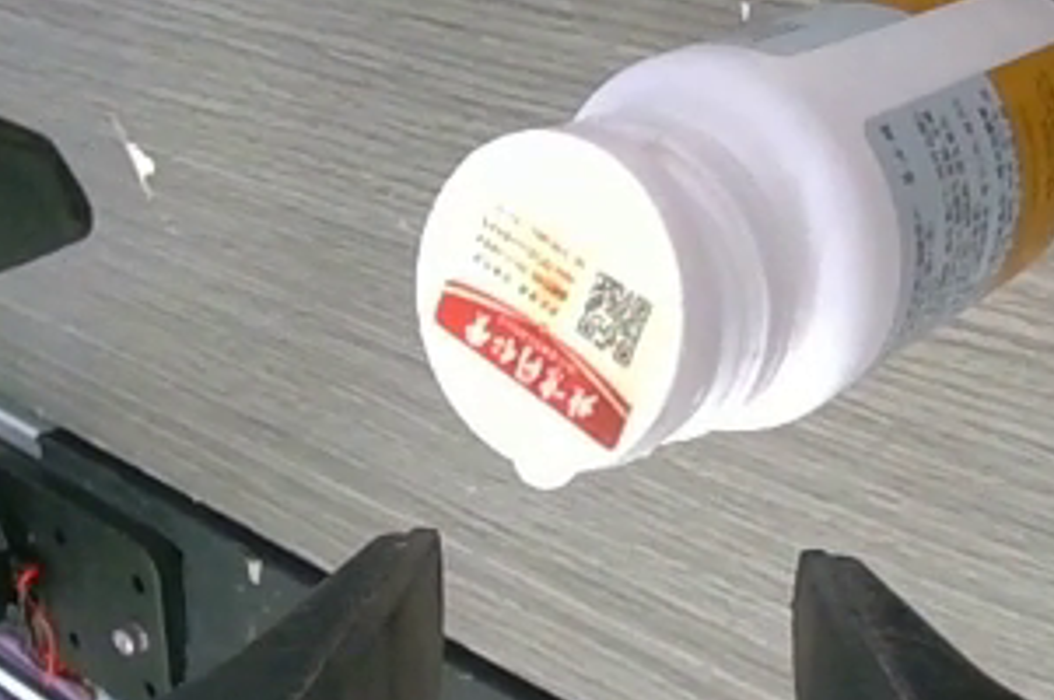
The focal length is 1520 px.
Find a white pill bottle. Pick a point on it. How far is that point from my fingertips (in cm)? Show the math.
Where the fingertips would meet: at (604, 579), depth: about 14.9 cm
White pill bottle: at (807, 183), depth: about 17.4 cm
Forward = object depth - fingertip depth = 17.4 - 14.9 = 2.5 cm
Right of the fingertips: about 2.3 cm
Down from the fingertips: about -4.3 cm
Straight-line distance = sqrt(forward^2 + right^2 + down^2) = sqrt(2.5^2 + 2.3^2 + (-4.3)^2) = 5.5 cm
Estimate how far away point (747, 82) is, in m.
0.179
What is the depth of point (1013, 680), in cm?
28.5
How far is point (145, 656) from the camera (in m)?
0.471
